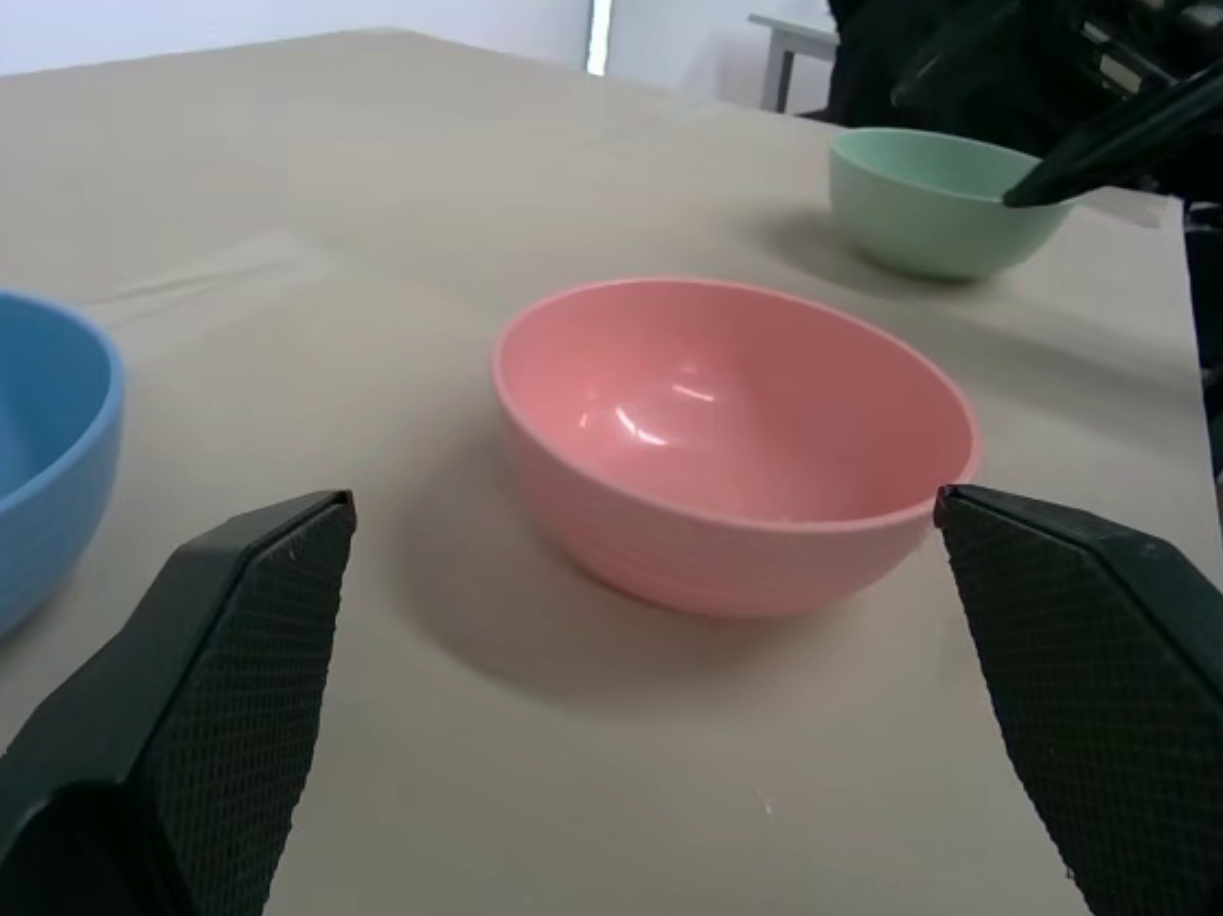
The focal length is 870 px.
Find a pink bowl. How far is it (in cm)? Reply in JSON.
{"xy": [735, 450], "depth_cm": 28.6}
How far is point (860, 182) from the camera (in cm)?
44.2
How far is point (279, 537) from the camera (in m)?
0.08
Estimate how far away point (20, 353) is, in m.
0.25
